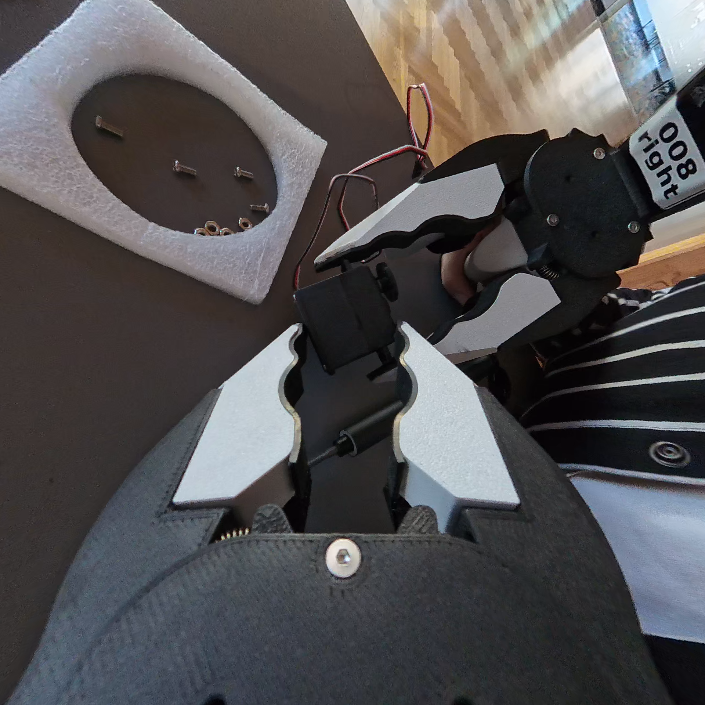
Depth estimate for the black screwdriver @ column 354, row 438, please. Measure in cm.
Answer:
16.1 centimetres
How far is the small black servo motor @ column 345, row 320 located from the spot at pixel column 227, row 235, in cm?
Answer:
7.4 centimetres
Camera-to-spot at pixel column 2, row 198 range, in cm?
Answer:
11.2 centimetres
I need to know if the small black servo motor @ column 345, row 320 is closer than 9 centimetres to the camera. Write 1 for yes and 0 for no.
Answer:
0
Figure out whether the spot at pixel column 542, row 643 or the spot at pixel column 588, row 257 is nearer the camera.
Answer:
The spot at pixel column 542, row 643
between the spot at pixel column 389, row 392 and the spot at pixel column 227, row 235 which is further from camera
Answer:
The spot at pixel column 389, row 392
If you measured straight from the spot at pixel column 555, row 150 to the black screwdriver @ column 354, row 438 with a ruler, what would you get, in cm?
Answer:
17.8 centimetres
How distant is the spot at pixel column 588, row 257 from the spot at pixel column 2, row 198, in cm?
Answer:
25.2 centimetres
